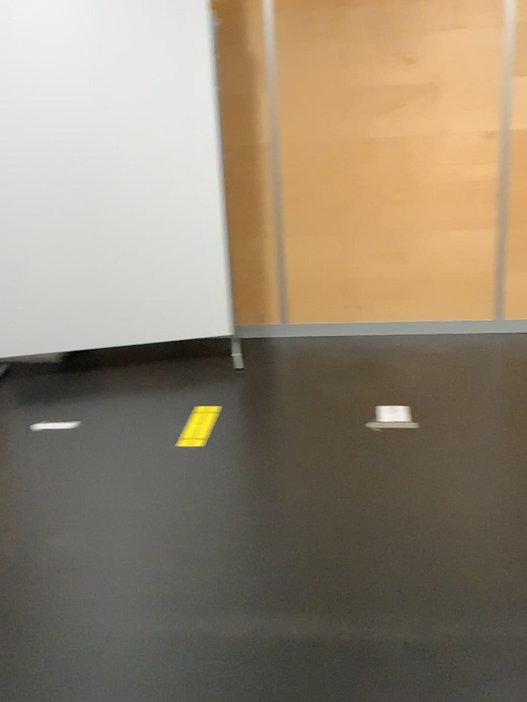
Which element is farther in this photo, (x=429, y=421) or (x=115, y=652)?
(x=429, y=421)

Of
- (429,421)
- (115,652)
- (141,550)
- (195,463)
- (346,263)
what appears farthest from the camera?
(346,263)

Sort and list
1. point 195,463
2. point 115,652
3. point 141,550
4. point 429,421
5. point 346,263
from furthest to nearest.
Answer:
point 346,263, point 429,421, point 195,463, point 141,550, point 115,652

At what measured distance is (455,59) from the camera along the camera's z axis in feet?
12.8

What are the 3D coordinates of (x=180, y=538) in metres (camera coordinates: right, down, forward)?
(-0.27, 0.61, 2.62)

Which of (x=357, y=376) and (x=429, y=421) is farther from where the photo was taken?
(x=357, y=376)

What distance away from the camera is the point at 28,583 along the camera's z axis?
2.43 metres

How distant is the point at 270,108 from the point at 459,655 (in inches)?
115

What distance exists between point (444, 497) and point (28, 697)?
146 cm

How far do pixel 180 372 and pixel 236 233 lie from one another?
0.85m

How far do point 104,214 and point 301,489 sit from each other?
1766 mm

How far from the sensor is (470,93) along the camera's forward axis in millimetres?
3942

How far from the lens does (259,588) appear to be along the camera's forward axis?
2354mm

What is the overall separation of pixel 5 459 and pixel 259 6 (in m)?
2.47

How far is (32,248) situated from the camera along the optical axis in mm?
3851

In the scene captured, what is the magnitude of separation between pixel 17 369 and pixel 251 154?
5.44 feet

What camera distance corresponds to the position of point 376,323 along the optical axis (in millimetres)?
4418

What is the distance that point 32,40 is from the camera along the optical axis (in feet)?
11.6

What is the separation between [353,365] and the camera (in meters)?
3.99

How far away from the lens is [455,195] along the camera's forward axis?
4130mm

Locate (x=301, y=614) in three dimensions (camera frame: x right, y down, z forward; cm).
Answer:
(10, 72, 223)

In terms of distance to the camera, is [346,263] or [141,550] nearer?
[141,550]

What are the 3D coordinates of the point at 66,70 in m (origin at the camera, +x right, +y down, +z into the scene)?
(-0.90, -1.28, 3.62)
